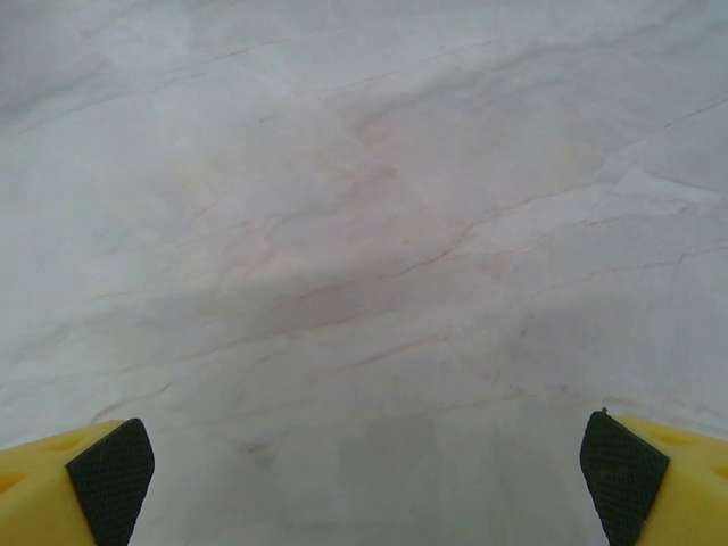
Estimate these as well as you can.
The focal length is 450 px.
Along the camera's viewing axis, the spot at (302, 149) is 17.1cm out.
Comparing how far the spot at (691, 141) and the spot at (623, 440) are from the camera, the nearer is the spot at (623, 440).
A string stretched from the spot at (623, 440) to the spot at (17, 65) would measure 26.2cm.
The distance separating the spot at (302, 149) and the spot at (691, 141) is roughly 14.4cm.
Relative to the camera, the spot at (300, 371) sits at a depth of 13.9cm.
